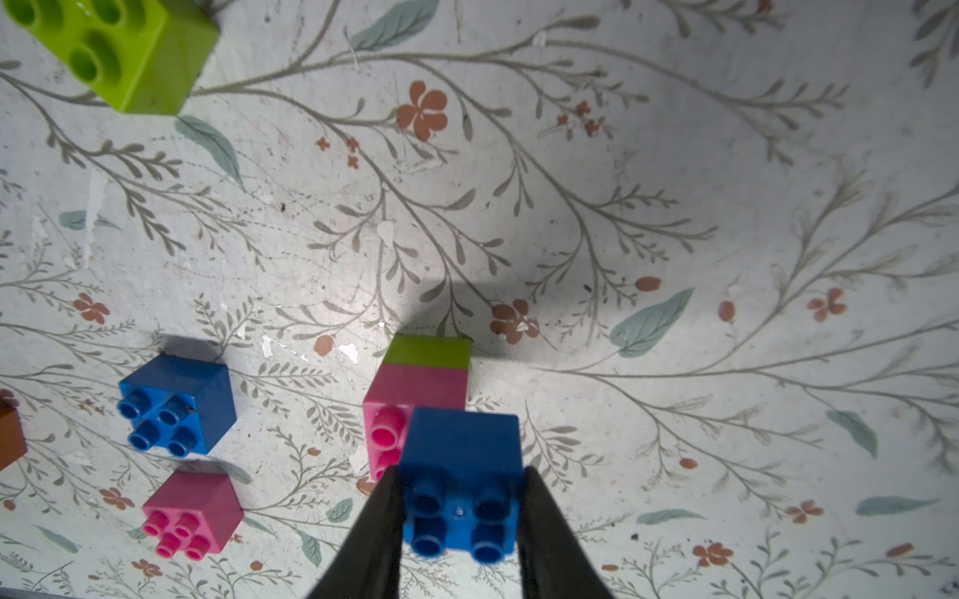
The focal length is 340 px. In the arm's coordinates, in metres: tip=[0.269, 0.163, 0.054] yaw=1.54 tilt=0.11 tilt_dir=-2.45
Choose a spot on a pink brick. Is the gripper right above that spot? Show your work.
Pink brick: at (410, 400)
Where the gripper would land: (467, 484)
Offset right in the picture ≈ -0.019 m
Offset up in the picture ≈ 0.011 m
Picture right, in the arm's axes = (cos(yaw), sin(yaw)) = (cos(1.54), sin(1.54)) = (0.031, 1.000)
Picture up, in the arm's axes = (-sin(yaw), cos(yaw)) = (-1.000, 0.031)
Move = offset right * picture right + offset up * picture up = -0.019 * (0.031, 1.000) + 0.011 * (-1.000, 0.031) = (-0.012, -0.019) m
Goal = tip + move = (0.269, 0.163) + (-0.012, -0.019) = (0.257, 0.144) m
Length of the move = sqrt((-0.012)^2 + (-0.019)^2) = 0.022 m
Lined up (within 0.02 m)? 0.022 >= 0.02, so no
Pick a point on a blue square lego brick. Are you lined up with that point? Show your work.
Blue square lego brick: at (463, 467)
Where the gripper would land: (467, 484)
Offset right in the picture ≈ 0.000 m
Offset up in the picture ≈ 0.013 m
Picture right, in the arm's axes = (cos(yaw), sin(yaw)) = (cos(1.54), sin(1.54)) = (0.031, 1.000)
Picture up, in the arm's axes = (-sin(yaw), cos(yaw)) = (-1.000, 0.031)
Move = offset right * picture right + offset up * picture up = 0.000 * (0.031, 1.000) + 0.013 * (-1.000, 0.031) = (-0.013, 0.000) m
Goal = tip + move = (0.269, 0.163) + (-0.013, 0.000) = (0.256, 0.163) m
Length of the move = sqrt((-0.013)^2 + 0.000^2) = 0.013 m
Lined up (within 0.02 m)? 0.013 < 0.02, so yes
